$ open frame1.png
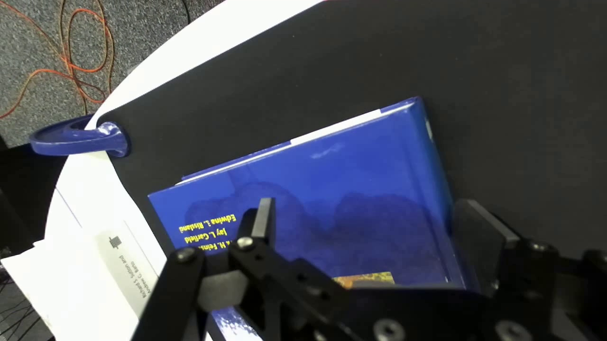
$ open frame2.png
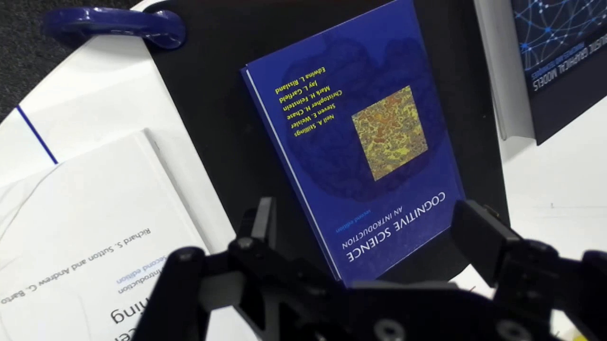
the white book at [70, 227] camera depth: 0.249 m
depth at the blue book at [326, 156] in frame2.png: 0.311 m
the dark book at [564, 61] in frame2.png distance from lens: 0.403 m
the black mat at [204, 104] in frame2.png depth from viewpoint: 0.301 m
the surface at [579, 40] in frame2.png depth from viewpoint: 0.407 m
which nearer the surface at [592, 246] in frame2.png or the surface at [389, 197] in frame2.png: The surface at [389, 197] in frame2.png
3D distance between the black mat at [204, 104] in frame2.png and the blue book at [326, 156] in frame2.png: 0.125 m
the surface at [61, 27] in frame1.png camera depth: 1.277 m
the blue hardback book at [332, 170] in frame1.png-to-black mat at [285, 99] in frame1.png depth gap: 0.035 m
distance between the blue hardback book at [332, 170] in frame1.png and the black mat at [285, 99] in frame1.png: 0.062 m
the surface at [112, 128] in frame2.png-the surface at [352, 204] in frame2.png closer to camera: The surface at [112, 128] in frame2.png
